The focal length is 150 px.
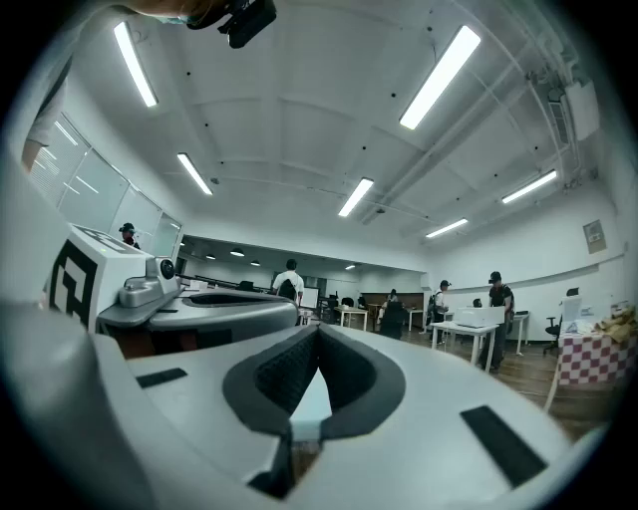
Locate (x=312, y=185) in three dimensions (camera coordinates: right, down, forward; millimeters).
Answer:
(-153, -1587, 3423)

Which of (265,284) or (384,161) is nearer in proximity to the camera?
(384,161)

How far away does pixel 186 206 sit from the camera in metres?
3.25

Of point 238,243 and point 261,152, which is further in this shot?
point 238,243

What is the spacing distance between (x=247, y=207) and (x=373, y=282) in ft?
16.35

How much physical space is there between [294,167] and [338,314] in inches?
179.63

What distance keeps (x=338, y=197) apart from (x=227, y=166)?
2789 mm

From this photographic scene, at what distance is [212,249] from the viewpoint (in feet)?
15.38

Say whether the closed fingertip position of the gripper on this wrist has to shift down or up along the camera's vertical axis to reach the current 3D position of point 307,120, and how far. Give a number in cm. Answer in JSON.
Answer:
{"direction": "up", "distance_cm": 213.1}

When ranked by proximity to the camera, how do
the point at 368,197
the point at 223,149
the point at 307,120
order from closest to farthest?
the point at 307,120 < the point at 223,149 < the point at 368,197

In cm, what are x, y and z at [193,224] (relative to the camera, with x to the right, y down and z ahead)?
(-345.8, -75.9, 342.8)

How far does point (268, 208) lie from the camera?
12.889ft

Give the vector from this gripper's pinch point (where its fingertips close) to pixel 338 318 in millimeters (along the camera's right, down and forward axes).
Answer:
(675, 2222, 4782)

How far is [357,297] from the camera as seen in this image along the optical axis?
5.42 metres

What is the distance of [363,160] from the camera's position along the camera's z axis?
8.343 feet

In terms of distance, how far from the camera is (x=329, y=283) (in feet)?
17.44

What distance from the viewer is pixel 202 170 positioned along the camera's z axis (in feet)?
9.32

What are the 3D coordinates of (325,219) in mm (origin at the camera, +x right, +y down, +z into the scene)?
(186, -923, 4215)

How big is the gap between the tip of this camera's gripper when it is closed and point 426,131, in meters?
2.93

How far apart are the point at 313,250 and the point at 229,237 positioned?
2.25 meters

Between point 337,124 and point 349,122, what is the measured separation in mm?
191

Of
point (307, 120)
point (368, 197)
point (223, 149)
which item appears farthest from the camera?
point (368, 197)

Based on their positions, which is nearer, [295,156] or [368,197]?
[295,156]

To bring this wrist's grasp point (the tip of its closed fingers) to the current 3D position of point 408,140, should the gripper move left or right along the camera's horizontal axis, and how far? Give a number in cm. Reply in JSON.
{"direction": "right", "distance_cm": 144.2}

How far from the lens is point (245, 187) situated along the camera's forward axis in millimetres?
3632

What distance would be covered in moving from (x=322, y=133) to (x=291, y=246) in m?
2.65

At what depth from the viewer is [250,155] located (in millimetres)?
2650
